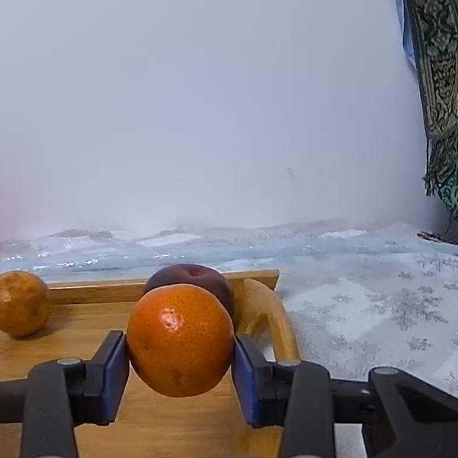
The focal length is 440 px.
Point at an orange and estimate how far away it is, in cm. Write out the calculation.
Location: (180, 334)
Opposite edges: (180, 283), (180, 396)
Apparent size = 396 - 283 = 113 px
True size ~ 3.6 cm
Distance from the camera = focal length * true size / apparent size = 440 * 3.6 / 113 = 14.0 cm
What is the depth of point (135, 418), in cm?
22.9
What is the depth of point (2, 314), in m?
0.309
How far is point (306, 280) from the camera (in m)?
0.399
